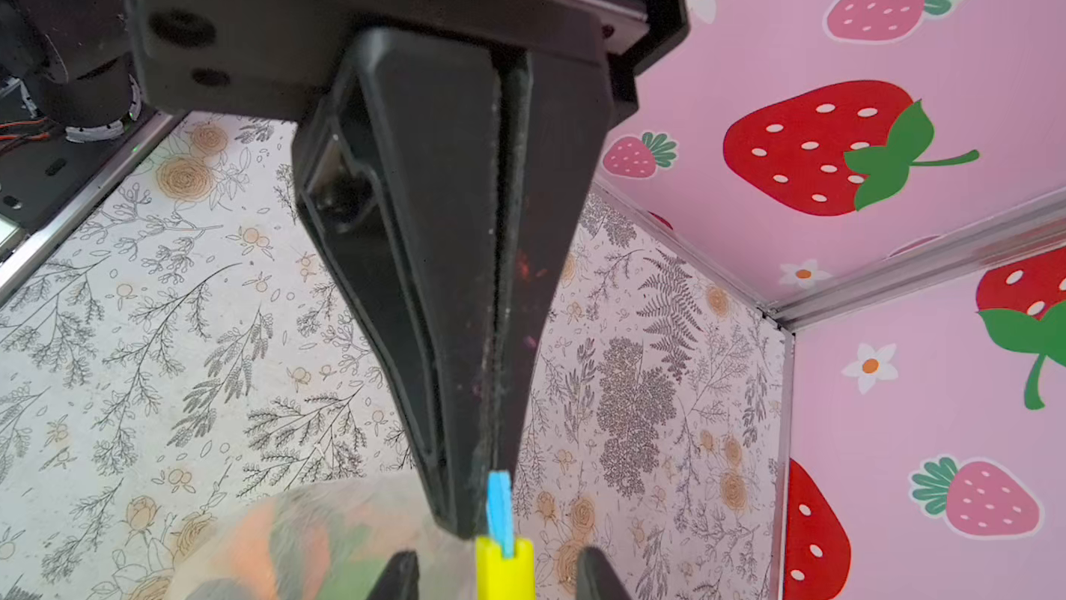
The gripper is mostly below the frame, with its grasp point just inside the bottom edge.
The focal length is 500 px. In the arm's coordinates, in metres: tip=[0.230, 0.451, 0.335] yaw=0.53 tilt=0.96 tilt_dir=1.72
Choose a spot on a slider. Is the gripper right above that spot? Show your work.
Slider: pixel (505, 586)
Going straight down, the gripper lands at: (492, 581)
Error right in the picture ≈ -0.003 m
Error up in the picture ≈ 0.001 m
Picture right, in the arm's axes = (cos(yaw), sin(yaw)) = (cos(0.53), sin(0.53)) = (0.863, 0.506)
Picture up, in the arm's axes = (-sin(yaw), cos(yaw)) = (-0.506, 0.863)
Move = error right · picture right + error up · picture up = -0.003 · (0.863, 0.506) + 0.001 · (-0.506, 0.863) = (-0.003, -0.001) m
New position = tip + move = (0.230, 0.451) + (-0.003, -0.001) = (0.227, 0.450) m
Length of the move = √((-0.003)² + (-0.001)²) = 0.003 m
Lined up (within 0.02 m)? 0.003 < 0.02, so yes
